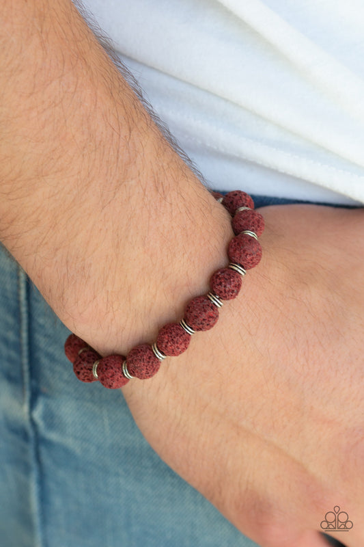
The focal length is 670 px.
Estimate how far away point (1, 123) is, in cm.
17.2
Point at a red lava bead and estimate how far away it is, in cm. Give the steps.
Pixel: (244, 251)
Edge pixels: (231, 239), (258, 263)
Apparent size = √((258 − 231)² + (263 − 239)²) = 36 px
True size ≈ 1.0 cm
Distance = focal length × true size ÷ apparent size = 670 × 1.0 ÷ 36 = 18.6 cm
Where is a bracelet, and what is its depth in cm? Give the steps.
Pixel: (192, 312)
Edge pixels: (101, 383), (263, 225)
Apparent size = √((263 − 101)² + (383 − 225)²) = 226 px
True size ≈ 6.6 cm
Distance = focal length × true size ÷ apparent size = 670 × 6.6 ÷ 226 = 19.6 cm
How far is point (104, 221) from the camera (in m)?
0.186
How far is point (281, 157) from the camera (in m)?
0.211
